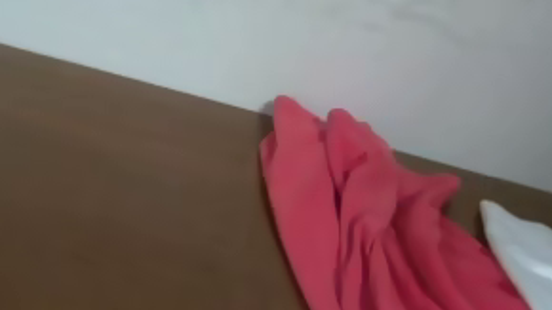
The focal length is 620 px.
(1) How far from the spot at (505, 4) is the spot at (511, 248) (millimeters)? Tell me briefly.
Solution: approx 233mm
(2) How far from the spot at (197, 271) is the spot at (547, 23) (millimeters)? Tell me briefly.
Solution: approx 418mm
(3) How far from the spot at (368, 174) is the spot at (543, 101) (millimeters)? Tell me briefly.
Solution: approx 234mm
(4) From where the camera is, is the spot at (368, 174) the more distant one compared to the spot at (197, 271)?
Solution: Yes
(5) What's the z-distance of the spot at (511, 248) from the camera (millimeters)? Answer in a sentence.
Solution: It's roughly 510mm from the lens.
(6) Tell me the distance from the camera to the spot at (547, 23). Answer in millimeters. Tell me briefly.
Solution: 614mm or so.
